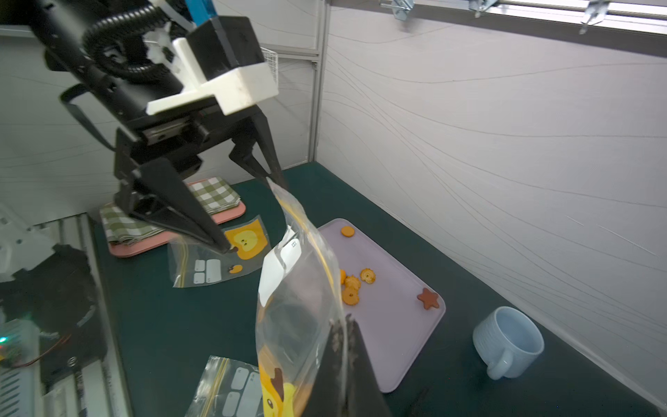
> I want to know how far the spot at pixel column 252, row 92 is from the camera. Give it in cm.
17.1
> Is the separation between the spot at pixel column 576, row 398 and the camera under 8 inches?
No
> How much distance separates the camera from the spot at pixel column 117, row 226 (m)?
0.556
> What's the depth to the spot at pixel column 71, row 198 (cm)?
58.8
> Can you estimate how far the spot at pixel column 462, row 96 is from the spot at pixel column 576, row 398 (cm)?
65.2
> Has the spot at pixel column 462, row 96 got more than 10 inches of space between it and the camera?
Yes
